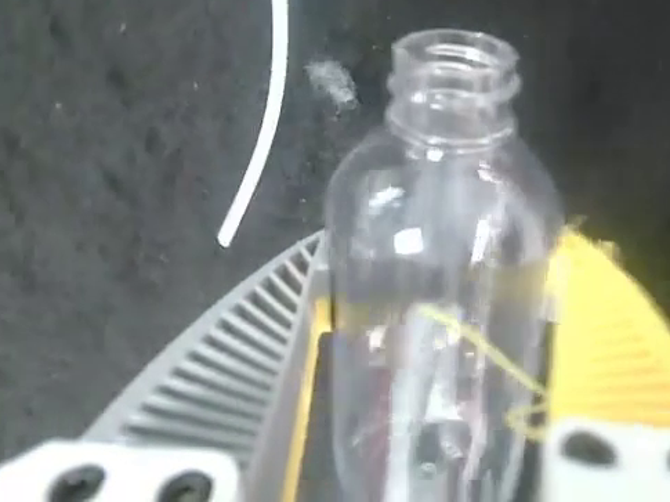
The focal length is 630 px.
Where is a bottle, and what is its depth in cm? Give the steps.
Pixel: (442, 212)
Edge pixels: (329, 265), (546, 265)
Apparent size = 546 - 329 = 217 px
True size ≈ 4.3 cm
Distance from the camera = focal length · true size / apparent size = 630 · 4.3 / 217 = 12.5 cm
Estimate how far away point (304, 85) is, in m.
0.161
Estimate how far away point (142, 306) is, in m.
0.181
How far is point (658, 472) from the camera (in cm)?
7.2
